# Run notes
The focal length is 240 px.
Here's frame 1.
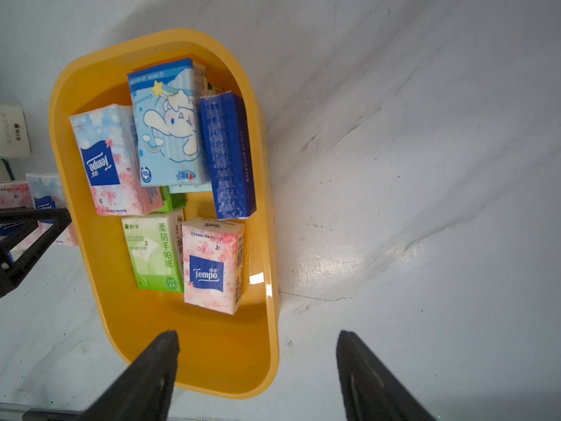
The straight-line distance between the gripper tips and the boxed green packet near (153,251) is 156 millimeters.
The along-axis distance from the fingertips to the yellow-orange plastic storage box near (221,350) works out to 80 millimeters.
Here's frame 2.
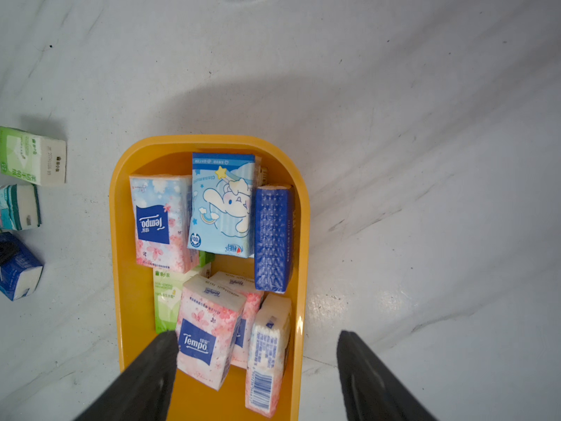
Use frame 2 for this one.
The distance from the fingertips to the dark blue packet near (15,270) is 374 millimeters.
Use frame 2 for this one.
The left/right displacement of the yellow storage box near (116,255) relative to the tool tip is 122 millimeters left.
